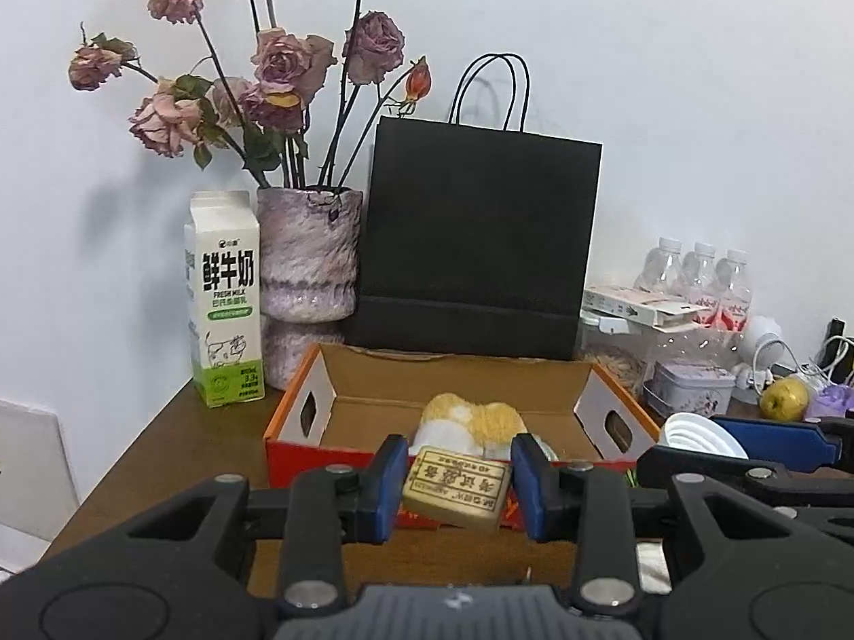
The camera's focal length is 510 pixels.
Would a 20 inches slot accommodate the black paper bag at x=477, y=248 widthwise? Answer: Yes.
As seen in the photo, which lies farther from the camera: the small tan block at x=455, y=487 or the milk carton at x=224, y=320? Answer: The milk carton.
Distance from the black paper bag at x=477, y=248 to the red cardboard box at x=341, y=404 in inches? Answer: Roughly 9.2 inches.
